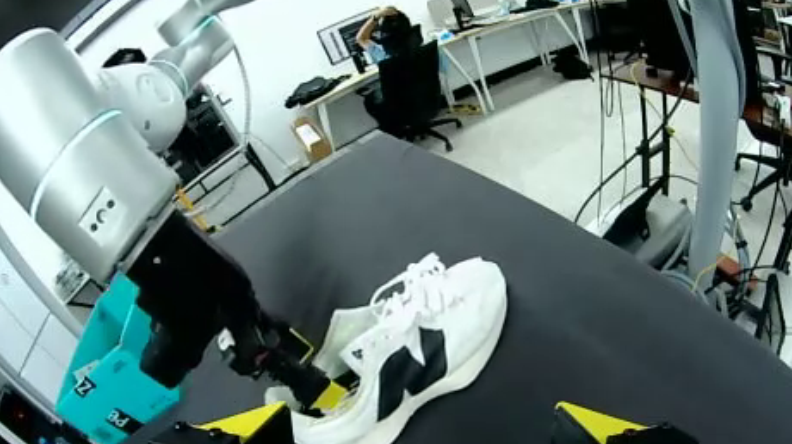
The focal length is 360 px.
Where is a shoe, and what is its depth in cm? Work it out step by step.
Pixel: (424, 336)
Edge pixels: (359, 308), (432, 398)
Span in the image = √((432 - 359)² + (398 - 308)²) = 116 px
Physical span ≈ 11.7 cm
Distance = focal length · physical span / span in the image = 360 · 11.7 / 116 = 36.3 cm
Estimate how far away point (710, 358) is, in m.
0.273
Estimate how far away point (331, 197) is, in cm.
85.4
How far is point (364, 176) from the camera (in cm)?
86.8
